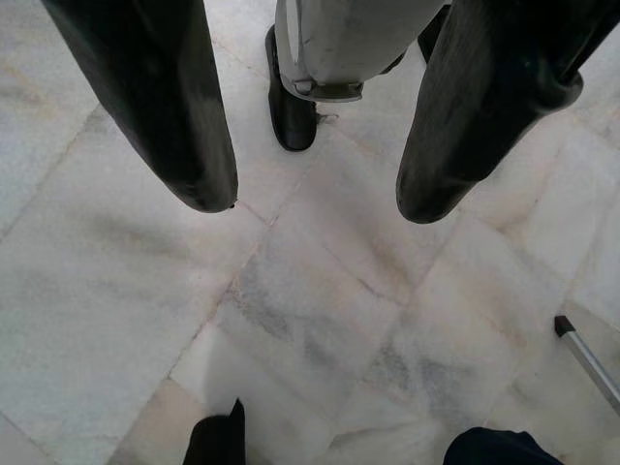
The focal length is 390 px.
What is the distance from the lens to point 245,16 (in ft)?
1.954

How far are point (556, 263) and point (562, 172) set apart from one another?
0.550 feet

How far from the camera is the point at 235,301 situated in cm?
63.5

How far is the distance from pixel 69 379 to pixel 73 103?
0.430m

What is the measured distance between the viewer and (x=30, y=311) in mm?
596

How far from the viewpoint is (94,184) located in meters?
0.593

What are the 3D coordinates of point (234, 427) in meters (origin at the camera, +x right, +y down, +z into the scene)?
(-0.123, 0.308, 0.625)

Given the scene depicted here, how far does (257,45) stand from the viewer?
60.2cm

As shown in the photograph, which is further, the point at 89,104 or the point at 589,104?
the point at 589,104

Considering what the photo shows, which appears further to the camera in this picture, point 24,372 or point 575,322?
point 575,322

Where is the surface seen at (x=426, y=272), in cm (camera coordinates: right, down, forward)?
(20.4, 6.1, 67.9)

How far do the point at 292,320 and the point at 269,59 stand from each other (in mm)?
421

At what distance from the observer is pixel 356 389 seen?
0.679m

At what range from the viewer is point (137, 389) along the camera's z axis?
0.625m

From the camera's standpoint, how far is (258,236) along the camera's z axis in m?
0.631

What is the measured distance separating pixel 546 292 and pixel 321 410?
0.471 m

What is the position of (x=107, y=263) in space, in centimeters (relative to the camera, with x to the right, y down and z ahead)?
(-31.9, 4.1, 60.5)

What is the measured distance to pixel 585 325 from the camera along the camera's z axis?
738mm

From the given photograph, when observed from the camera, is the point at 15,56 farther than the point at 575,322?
No

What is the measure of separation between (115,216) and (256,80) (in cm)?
30.6

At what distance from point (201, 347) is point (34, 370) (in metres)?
0.257
